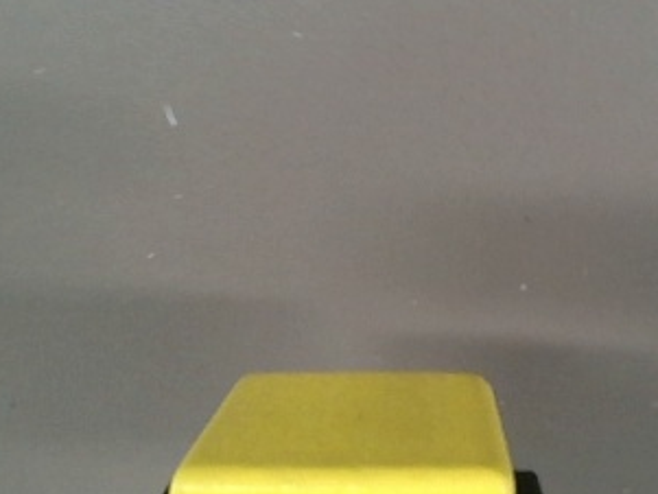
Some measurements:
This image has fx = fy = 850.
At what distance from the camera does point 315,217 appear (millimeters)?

246 mm, roughly.

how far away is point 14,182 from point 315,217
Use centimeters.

Just about 8.8 cm.

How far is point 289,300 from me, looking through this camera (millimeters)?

Maybe 254 mm.

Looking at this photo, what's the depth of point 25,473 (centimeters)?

Roughly 27.9 cm.

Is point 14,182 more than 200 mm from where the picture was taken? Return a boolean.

True

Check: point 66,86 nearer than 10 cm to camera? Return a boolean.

False

